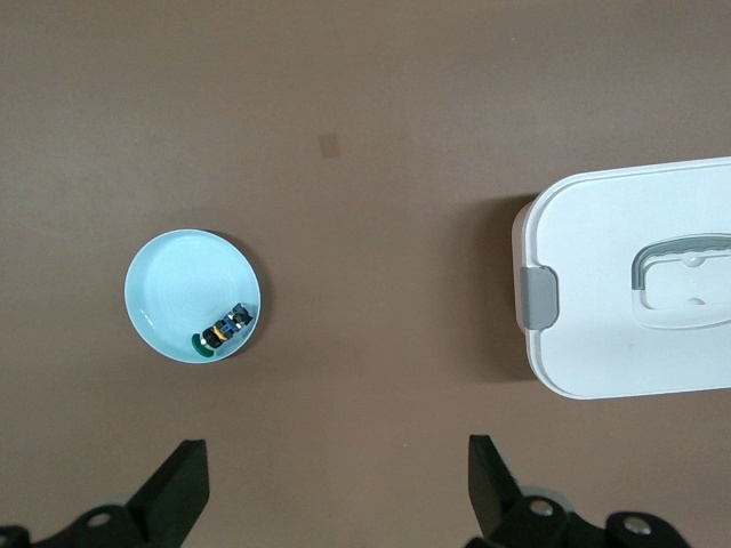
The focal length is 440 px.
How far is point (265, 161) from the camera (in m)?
0.579
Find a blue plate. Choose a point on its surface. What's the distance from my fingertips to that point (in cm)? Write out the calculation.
Where the fingertips would meet: at (341, 446), depth ~ 16.4 cm
Blue plate: at (189, 276), depth ~ 60.3 cm
Forward = object depth - fingertip depth = 60.3 - 16.4 = 43.9 cm
Right of the fingertips ~ -23.6 cm
Down from the fingertips ~ -6.5 cm
Straight-line distance = sqrt(forward**2 + right**2 + down**2) = sqrt(43.9**2 + (-23.6)**2 + (-6.5)**2) = 50.3 cm
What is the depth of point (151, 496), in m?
0.115
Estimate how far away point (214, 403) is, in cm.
63.7
